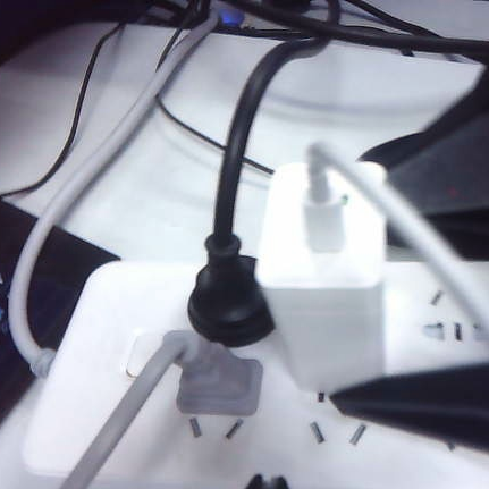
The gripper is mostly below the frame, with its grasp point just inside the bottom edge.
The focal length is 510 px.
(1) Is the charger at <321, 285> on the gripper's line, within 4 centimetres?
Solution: yes
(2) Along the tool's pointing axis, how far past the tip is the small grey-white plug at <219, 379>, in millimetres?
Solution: 59 millimetres
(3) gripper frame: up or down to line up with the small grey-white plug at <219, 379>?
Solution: down
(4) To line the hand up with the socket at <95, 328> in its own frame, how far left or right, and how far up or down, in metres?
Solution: left by 0.078 metres and down by 0.036 metres
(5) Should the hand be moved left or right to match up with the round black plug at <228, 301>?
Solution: left
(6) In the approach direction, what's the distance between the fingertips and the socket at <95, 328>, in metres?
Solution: 0.099 metres
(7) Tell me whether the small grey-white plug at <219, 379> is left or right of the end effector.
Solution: left
